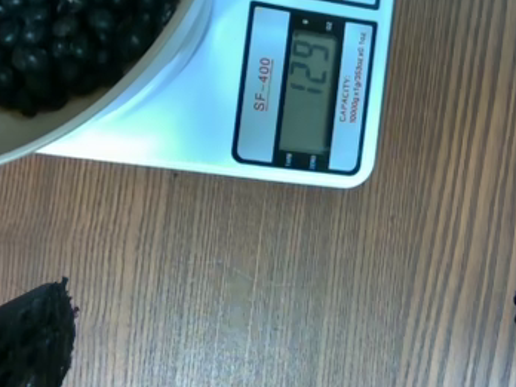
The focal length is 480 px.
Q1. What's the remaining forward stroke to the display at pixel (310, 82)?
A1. 124 millimeters.

